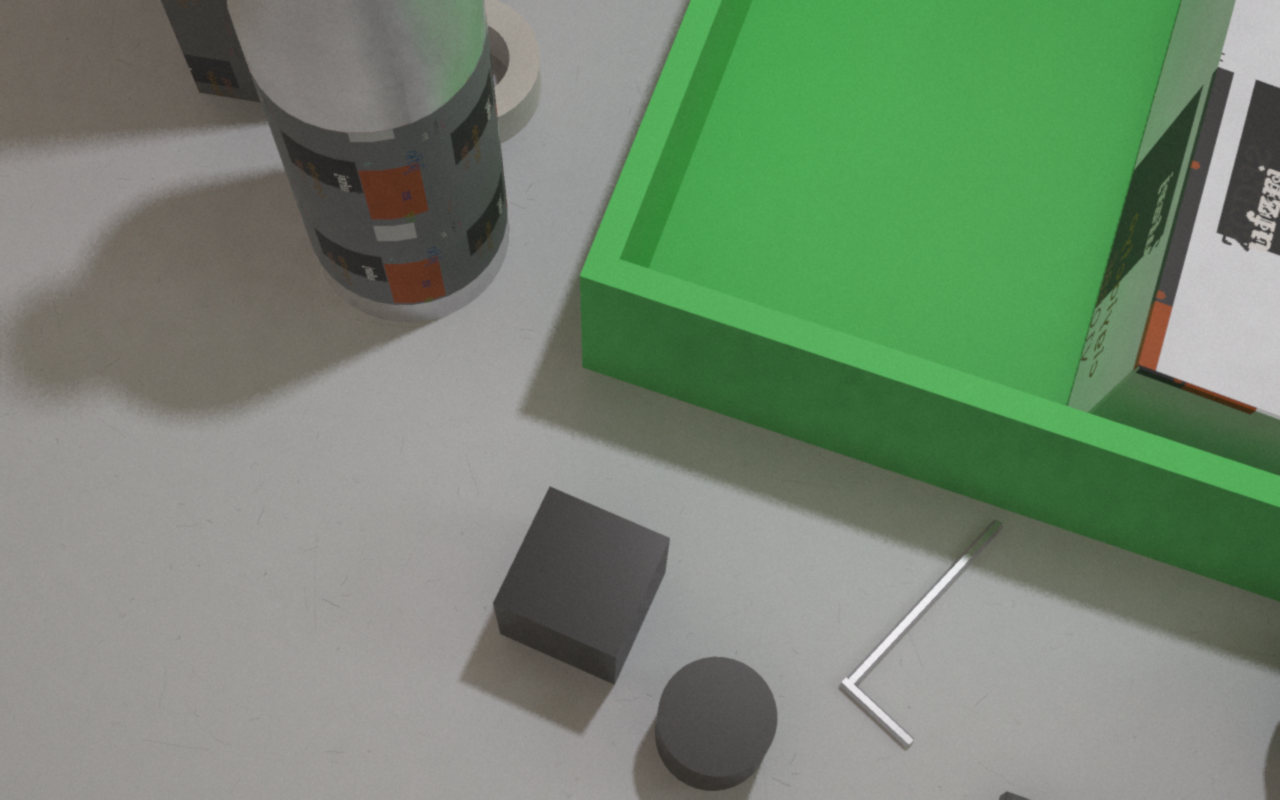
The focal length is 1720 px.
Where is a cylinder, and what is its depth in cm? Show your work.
Location: (715, 723)
Edge pixels: (684, 783), (743, 664)
Apparent size = sqrt((743 - 684)**2 + (783 - 664)**2) = 133 px
Physical size ~ 4.1 cm
Depth = focal length * physical size / apparent size = 1720 * 4.1 / 133 = 53.0 cm
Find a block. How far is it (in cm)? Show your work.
Location: (581, 584)
Edge pixels: (516, 555), (646, 613)
Apparent size = sqrt((646 - 516)**2 + (613 - 555)**2) = 142 px
Physical size ~ 4.4 cm
Depth = focal length * physical size / apparent size = 1720 * 4.4 / 142 = 53.3 cm
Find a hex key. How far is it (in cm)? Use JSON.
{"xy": [904, 627], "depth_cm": 56.3}
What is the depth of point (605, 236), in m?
0.532
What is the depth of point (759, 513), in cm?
57.9
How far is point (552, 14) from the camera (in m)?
0.647
